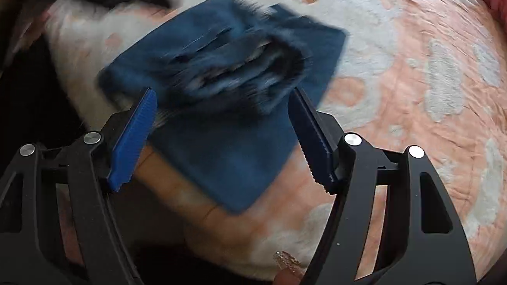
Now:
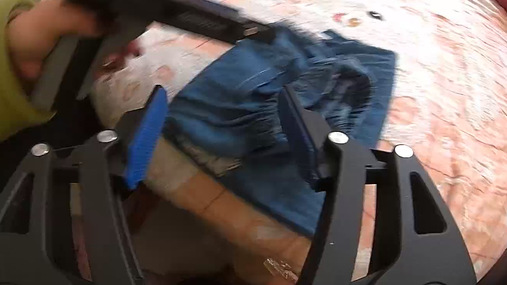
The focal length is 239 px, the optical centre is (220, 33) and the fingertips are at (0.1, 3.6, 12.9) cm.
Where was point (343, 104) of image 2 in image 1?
[268, 74]
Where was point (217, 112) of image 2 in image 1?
[148, 76]
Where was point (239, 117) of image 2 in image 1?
[164, 80]
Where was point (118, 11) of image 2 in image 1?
out of view
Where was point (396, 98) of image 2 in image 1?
[340, 78]
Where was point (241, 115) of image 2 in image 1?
[166, 78]
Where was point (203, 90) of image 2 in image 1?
[137, 56]
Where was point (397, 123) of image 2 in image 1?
[337, 103]
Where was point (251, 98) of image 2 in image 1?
[175, 63]
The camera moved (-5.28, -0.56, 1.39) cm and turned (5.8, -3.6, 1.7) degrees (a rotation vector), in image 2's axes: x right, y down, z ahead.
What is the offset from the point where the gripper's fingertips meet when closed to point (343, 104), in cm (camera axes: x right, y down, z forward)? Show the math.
Same point in image 1: (268, 74)
Lens distortion: too large to triangulate
Depth ~ 18.3 cm
Right of the camera ~ 10.8 cm
Down from the camera ~ 6.2 cm
Offset = (right, down, depth) - fingertips = (10.8, 6.2, 18.3) - (0.1, 3.6, 12.9) = (10.7, 2.6, 5.4) cm
Between the fingers? no
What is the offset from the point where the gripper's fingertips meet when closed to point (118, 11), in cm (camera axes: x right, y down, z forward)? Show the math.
Same point in image 1: out of view, so can't triangulate
Depth ~ 13.6 cm
Right of the camera ~ -6.2 cm
Down from the camera ~ -1.4 cm
Offset = (right, down, depth) - fingertips = (-6.2, -1.4, 13.6) - (0.1, 3.6, 12.9) = (-6.3, -5.0, 0.7) cm
Between the fingers? no
